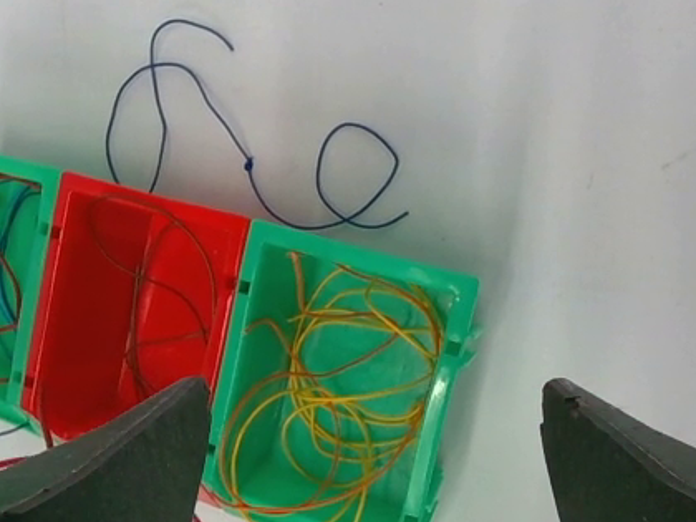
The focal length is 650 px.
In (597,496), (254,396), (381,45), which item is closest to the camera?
(597,496)

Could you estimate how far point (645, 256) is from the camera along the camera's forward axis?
1.154ft

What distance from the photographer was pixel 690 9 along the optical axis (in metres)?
0.348

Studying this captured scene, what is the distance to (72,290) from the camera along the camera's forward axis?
15.33 inches

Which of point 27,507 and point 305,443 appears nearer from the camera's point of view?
point 27,507

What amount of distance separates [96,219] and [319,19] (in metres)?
0.182

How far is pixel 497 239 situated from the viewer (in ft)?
1.239

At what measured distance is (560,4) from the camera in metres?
0.369

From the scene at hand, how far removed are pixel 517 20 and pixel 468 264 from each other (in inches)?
5.57

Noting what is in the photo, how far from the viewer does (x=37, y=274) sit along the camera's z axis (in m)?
0.379

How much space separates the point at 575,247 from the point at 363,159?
0.137m

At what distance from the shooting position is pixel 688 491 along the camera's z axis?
7.7 cm

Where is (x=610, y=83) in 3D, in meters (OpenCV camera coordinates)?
(0.146, -0.098, 0.360)

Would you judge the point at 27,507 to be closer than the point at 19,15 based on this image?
Yes

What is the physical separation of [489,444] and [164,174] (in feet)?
0.905

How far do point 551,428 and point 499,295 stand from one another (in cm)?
24.5

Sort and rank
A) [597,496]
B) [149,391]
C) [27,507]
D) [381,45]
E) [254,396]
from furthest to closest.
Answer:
[149,391] > [381,45] > [254,396] > [597,496] > [27,507]

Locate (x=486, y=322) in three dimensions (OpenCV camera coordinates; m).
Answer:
(0.082, 0.037, 0.378)

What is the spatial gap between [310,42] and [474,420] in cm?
25.4

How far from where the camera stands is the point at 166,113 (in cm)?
44.9

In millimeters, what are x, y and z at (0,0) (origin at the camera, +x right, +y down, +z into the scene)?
(-250, -187, 494)

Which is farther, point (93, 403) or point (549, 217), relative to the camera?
point (93, 403)

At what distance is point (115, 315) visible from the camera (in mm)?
431
